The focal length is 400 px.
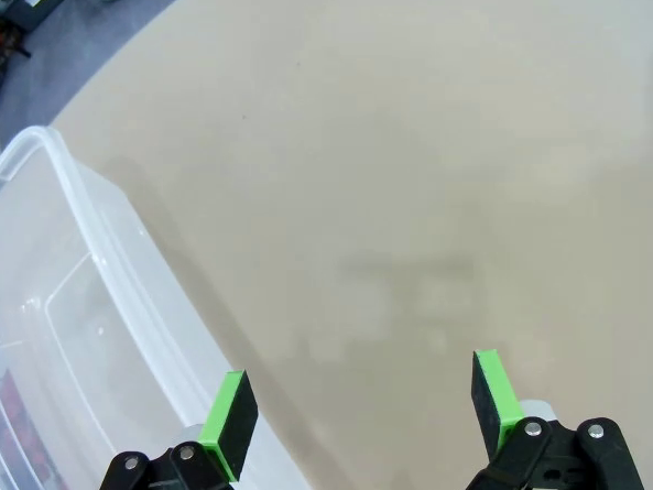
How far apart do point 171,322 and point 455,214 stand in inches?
7.29

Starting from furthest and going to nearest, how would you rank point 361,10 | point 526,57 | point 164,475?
point 361,10
point 526,57
point 164,475

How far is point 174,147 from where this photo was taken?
0.974ft

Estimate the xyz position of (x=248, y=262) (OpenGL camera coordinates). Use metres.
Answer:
(-0.054, -0.012, -0.271)

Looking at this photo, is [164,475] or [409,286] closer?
[164,475]

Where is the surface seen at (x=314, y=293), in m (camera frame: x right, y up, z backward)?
(-0.008, -0.032, -0.260)

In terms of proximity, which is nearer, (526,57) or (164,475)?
(164,475)

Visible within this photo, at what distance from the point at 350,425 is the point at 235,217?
6.43 inches

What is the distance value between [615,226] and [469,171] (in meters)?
0.112

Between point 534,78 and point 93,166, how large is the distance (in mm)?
371

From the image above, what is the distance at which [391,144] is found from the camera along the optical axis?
26.2cm

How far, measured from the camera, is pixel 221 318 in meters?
0.270

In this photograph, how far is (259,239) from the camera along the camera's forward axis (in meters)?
0.272

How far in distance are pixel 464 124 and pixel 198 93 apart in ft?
0.679

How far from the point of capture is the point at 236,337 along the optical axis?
26.6cm

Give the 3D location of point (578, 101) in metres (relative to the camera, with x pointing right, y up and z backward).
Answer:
(0.184, 0.106, -0.238)

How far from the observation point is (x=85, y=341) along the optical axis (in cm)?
29.0

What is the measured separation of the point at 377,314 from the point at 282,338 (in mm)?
65

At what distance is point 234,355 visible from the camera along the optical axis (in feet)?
0.869

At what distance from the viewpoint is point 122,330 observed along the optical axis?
0.283 metres

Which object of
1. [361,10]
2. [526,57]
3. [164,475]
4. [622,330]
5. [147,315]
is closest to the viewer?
[164,475]

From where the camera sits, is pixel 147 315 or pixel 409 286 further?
pixel 409 286

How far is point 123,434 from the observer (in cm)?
27.3
